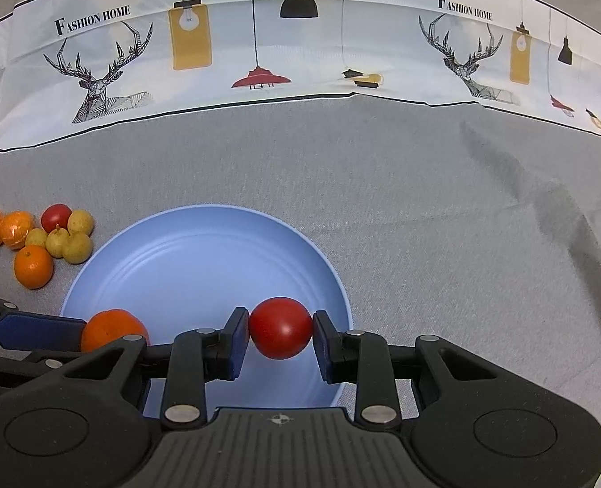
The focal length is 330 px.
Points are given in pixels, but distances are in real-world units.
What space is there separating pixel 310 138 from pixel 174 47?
11.12 inches

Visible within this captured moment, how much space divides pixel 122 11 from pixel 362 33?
0.376m

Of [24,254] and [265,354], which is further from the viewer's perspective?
[24,254]

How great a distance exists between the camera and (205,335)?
3.75 inches

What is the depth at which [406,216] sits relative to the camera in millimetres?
291

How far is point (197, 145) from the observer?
1.096ft

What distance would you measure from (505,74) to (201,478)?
72.2cm

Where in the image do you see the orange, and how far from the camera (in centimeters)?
[113, 328], 14.2 centimeters

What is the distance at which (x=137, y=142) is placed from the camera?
0.335 meters

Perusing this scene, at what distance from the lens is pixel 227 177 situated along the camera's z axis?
0.308 m

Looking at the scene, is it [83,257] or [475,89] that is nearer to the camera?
[83,257]

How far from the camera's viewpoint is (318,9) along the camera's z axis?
1.361ft

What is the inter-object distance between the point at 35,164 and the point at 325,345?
41.6 centimetres

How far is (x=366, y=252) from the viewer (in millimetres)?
267

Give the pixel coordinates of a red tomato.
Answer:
[281,327]

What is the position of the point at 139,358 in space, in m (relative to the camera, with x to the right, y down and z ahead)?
(-0.042, 0.031, 0.078)

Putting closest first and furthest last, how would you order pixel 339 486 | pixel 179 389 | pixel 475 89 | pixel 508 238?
pixel 339 486 < pixel 179 389 < pixel 508 238 < pixel 475 89

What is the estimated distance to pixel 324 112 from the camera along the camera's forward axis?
374mm

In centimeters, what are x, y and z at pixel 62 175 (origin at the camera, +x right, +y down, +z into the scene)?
(-26.8, -7.7, 30.2)
